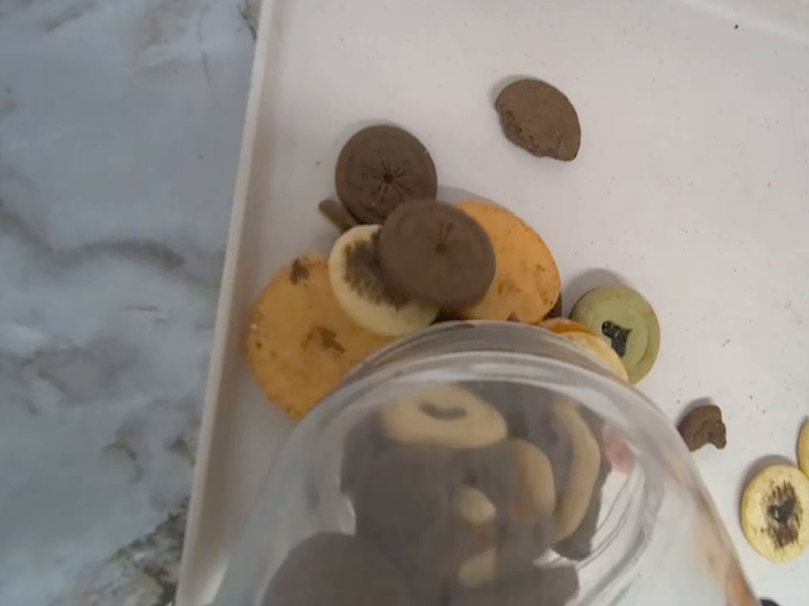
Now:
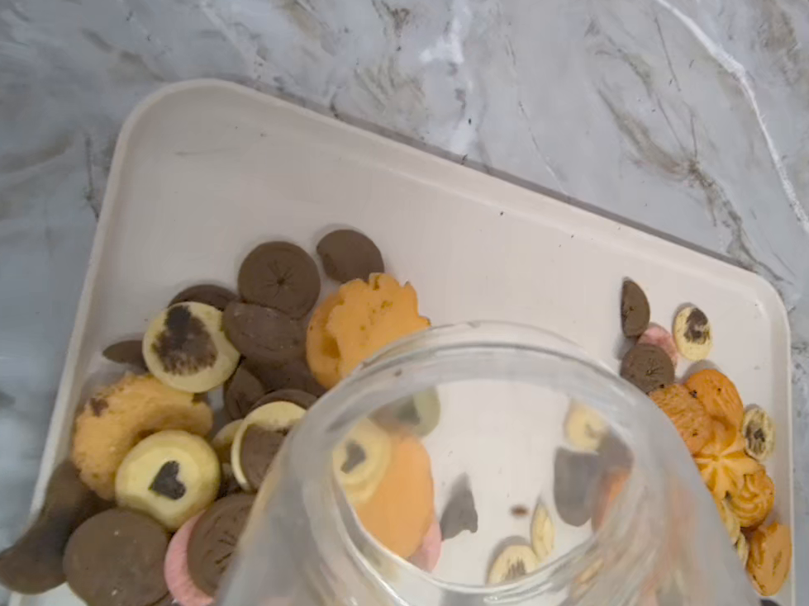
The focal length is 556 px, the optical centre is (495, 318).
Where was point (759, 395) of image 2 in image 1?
out of view
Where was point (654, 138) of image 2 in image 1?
out of view
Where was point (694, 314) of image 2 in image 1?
out of view
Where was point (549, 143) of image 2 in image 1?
out of view
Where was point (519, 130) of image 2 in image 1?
out of view
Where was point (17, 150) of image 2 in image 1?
out of view
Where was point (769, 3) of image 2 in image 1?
out of view
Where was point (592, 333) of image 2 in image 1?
out of view
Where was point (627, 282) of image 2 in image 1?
out of view
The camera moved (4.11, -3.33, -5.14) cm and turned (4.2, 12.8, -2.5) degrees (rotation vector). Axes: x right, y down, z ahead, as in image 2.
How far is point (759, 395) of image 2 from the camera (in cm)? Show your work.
Match in image 1: out of view, so can't triangulate
Depth ≈ 36.3 cm
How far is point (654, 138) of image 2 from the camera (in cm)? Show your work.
Match in image 1: out of view, so can't triangulate
Depth ≈ 34.9 cm
